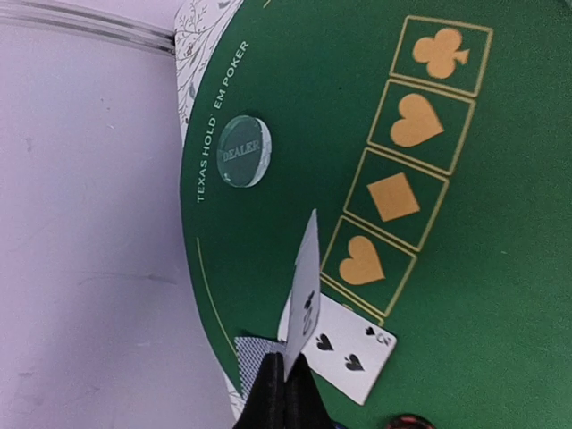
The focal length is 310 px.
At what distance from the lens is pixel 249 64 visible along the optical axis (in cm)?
25.1

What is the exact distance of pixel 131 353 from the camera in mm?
287

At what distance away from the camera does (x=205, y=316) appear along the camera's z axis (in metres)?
0.30

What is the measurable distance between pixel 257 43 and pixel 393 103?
14.6 centimetres

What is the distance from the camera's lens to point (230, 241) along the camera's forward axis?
0.27 metres

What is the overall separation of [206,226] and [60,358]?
0.705 feet

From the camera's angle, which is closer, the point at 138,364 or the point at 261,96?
the point at 261,96

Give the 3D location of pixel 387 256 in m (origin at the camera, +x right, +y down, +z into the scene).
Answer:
(0.061, 0.027, 0.170)

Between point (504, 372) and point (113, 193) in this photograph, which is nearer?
point (504, 372)

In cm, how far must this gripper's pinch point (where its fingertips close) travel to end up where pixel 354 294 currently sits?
10.1

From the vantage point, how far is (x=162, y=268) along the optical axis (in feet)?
1.13

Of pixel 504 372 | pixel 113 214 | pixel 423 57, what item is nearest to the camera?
pixel 504 372

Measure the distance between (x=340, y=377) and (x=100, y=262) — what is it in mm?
270

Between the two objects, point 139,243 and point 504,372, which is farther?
point 139,243

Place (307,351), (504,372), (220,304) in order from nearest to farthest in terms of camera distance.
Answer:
(504,372)
(307,351)
(220,304)

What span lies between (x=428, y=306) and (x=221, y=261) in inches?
7.46

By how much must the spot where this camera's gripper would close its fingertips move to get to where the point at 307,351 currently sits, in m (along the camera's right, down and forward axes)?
(0.017, 0.051, 0.111)

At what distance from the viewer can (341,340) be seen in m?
0.18

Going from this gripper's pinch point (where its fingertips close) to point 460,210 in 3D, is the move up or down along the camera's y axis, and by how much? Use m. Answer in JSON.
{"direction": "up", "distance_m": 0.052}

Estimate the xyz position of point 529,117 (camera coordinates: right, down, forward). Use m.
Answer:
(0.122, -0.046, 0.113)

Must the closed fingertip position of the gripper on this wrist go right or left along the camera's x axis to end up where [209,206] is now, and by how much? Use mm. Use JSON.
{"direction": "left", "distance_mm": 73}

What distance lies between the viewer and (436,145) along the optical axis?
149 mm

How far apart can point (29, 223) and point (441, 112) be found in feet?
1.21

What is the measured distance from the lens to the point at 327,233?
0.652 feet

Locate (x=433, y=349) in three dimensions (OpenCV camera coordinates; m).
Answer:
(0.086, 0.080, 0.148)

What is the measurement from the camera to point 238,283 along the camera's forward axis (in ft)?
0.86

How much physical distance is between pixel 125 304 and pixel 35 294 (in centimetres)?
10.4
